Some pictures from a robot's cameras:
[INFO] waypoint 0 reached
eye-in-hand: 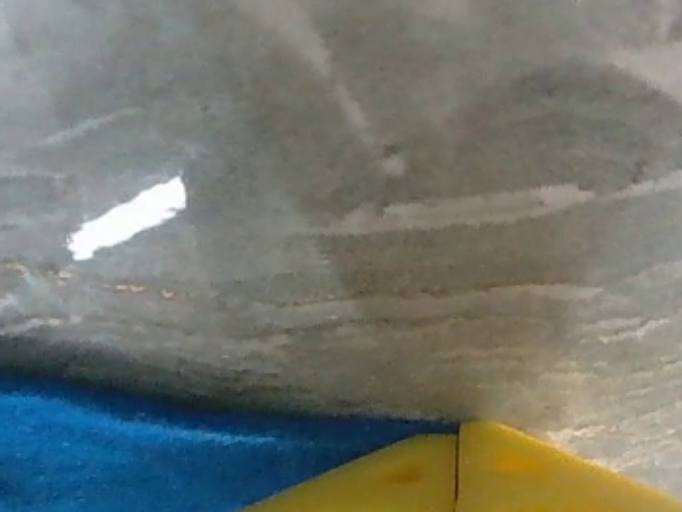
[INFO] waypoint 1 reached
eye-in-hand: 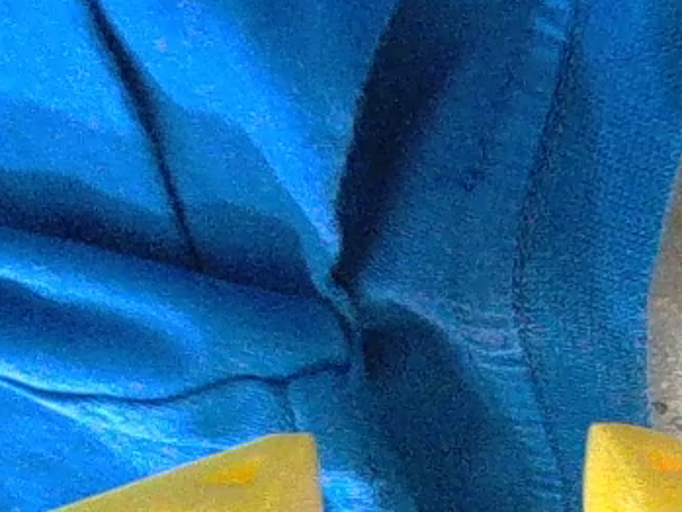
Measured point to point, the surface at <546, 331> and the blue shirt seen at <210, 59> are 0.053 m apart.
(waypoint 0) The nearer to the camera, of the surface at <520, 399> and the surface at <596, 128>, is the surface at <596, 128>.
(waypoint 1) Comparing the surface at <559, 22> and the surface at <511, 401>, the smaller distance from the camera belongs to the surface at <559, 22>.
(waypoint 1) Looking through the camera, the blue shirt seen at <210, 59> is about 0.088 m away.
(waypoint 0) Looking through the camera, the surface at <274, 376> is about 0.081 m away.
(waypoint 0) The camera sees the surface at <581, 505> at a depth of 0.072 m.
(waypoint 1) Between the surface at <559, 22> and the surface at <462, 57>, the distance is 0.012 m.
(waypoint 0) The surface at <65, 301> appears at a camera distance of 0.071 m.
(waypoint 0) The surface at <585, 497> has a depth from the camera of 0.073 m.
